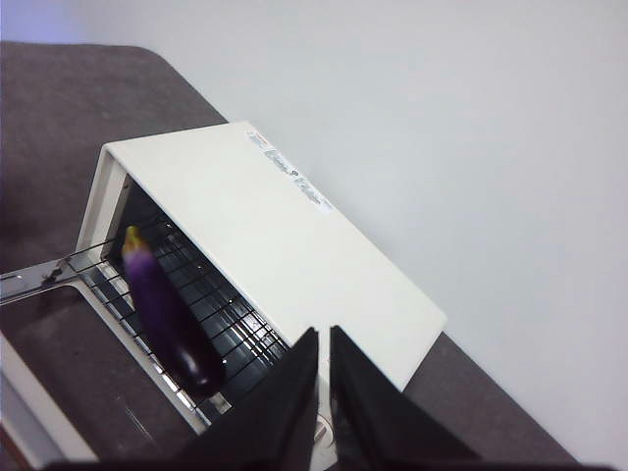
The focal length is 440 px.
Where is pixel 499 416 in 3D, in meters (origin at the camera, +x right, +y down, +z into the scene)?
(0.299, 0.307, 0.748)

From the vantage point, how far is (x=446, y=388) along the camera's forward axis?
2.391ft

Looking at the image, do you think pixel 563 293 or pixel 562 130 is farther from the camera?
pixel 563 293

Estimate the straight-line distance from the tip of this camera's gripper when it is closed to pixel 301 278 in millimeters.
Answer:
311

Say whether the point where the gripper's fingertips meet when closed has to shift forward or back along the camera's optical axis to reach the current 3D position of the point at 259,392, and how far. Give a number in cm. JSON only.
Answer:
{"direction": "back", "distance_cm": 3.9}

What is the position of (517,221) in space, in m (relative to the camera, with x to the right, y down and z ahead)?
(0.293, -0.019, 0.665)

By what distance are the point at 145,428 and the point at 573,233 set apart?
23.63 inches

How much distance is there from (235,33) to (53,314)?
1.941 feet

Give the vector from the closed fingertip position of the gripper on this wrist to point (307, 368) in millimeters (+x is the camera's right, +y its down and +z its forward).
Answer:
(-4, -1, -29)

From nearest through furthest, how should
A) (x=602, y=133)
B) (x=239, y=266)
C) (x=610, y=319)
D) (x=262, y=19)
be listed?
(x=239, y=266), (x=602, y=133), (x=610, y=319), (x=262, y=19)

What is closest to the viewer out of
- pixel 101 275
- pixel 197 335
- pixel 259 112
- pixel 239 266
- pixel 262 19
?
pixel 239 266

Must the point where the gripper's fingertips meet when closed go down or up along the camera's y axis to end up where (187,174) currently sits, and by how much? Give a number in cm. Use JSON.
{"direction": "up", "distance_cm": 9.1}

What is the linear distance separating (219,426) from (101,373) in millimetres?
472

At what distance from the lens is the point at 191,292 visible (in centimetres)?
56.1

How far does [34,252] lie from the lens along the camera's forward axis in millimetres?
528

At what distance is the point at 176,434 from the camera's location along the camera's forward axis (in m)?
0.472

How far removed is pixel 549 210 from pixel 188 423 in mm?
550

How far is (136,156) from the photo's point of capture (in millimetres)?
431

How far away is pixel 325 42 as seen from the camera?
738 millimetres

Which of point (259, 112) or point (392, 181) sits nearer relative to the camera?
point (392, 181)

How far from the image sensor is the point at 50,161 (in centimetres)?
62.7

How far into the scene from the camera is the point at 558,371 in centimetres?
71.5

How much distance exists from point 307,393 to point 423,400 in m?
0.654

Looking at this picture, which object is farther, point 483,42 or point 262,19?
point 262,19

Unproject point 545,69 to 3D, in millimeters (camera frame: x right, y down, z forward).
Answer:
(290, -215, 578)

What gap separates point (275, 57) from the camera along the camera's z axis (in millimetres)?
802
